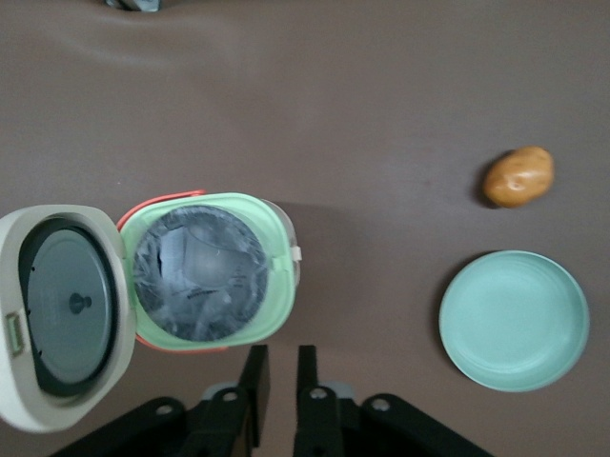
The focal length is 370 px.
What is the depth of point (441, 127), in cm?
52.3
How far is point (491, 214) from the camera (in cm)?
52.4
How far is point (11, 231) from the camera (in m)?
0.25
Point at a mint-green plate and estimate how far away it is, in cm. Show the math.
Location: (513, 319)
Endpoints: (439, 320), (588, 320)
Size in pixels = 588 - 439 = 149 px
Real size ≈ 20.1 cm
Depth = focal length · real size / size in pixels = 370 · 20.1 / 149 = 49.9 cm
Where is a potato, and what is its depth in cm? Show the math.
Location: (519, 176)
Endpoints: (508, 155), (531, 199)
Size in pixels = √((531 - 508)² + (199 - 155)²) = 50 px
Real size ≈ 6.5 cm
Depth = focal length · real size / size in pixels = 370 · 6.5 / 50 = 48.1 cm
